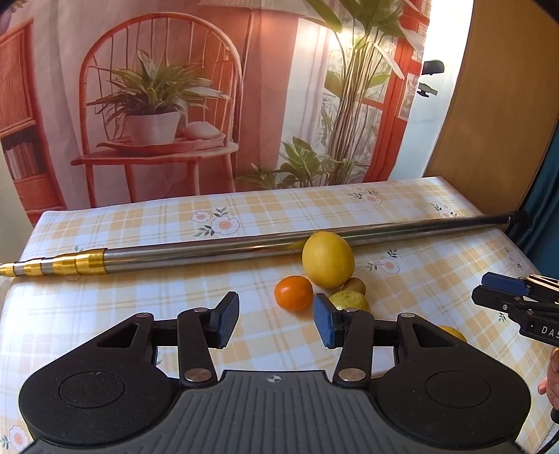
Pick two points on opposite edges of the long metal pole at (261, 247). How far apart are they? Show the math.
Actual size: about 2.5 cm
Edge pixels: (260, 234), (263, 256)
Size in the image = sqrt((263 - 260)^2 + (256 - 234)^2) = 22 px
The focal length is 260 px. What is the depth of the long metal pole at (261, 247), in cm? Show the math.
Depth = focal length * actual size / size in the image = 260 * 2.5 / 22 = 29.5 cm
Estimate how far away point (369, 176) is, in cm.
77.4
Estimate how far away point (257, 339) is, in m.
0.235
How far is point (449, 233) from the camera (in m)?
0.397
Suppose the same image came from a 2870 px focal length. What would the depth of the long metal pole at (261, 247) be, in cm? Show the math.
Depth = focal length * actual size / size in the image = 2870 * 2.5 / 22 = 326.1 cm
